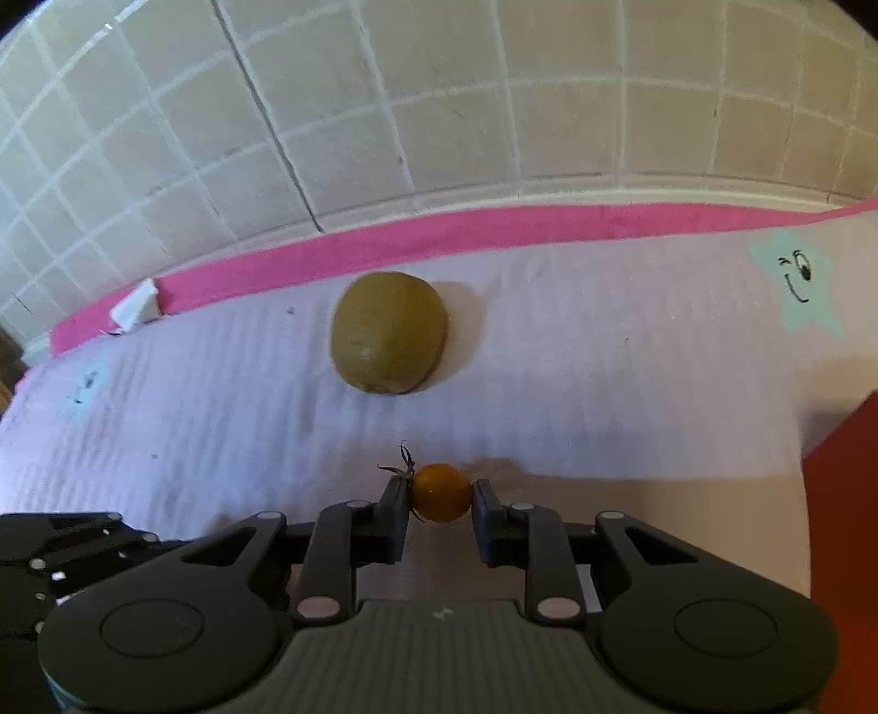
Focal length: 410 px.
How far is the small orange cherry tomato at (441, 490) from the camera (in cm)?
13.7
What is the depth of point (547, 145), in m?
0.230
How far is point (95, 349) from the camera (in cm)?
30.3
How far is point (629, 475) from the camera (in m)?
0.171
